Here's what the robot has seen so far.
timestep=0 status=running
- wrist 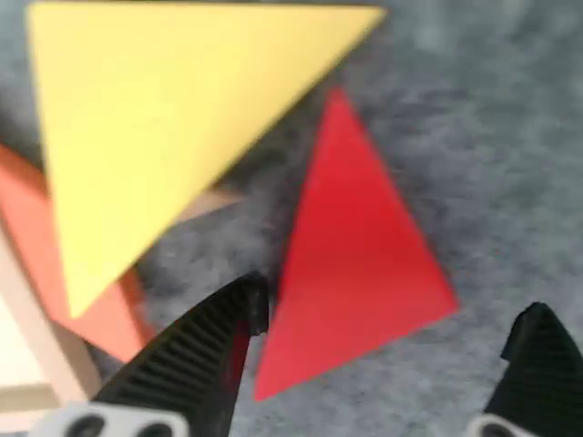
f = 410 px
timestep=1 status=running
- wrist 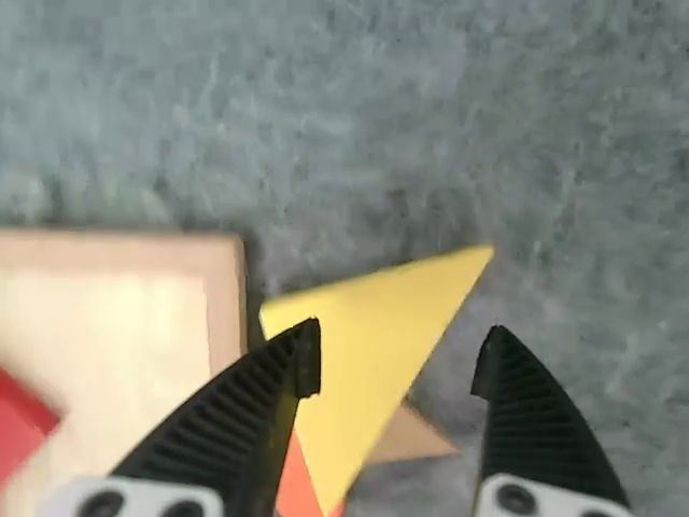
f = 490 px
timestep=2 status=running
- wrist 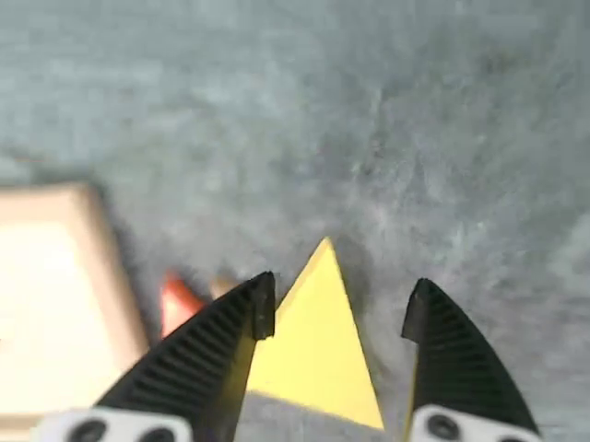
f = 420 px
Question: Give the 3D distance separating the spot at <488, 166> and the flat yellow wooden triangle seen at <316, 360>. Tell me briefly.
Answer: I'd say 10 cm.

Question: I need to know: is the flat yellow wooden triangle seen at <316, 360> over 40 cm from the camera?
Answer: No.

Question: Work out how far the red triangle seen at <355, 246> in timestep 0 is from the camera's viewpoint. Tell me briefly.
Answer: The depth is 11 cm.

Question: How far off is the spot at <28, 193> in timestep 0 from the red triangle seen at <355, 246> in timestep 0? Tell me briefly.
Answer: Just about 8 cm.

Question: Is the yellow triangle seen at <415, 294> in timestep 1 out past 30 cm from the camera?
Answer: No.

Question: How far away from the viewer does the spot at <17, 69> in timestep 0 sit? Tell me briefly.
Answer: Maybe 10 cm.

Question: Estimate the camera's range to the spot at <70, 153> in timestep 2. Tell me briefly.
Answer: 14 cm from the camera.

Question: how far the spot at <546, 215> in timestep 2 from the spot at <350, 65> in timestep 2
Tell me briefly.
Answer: I'd say 9 cm.

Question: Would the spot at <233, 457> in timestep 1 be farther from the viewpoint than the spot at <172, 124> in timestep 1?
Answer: No.

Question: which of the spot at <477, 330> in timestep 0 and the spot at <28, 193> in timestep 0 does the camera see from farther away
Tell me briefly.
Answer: It's the spot at <477, 330> in timestep 0.

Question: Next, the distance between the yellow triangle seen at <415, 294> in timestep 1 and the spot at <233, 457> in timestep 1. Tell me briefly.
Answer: Around 8 cm, point to point.

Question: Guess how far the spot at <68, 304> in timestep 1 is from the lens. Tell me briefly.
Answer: About 15 cm.

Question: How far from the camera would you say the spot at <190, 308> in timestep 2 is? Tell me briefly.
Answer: Somewhere near 16 cm.

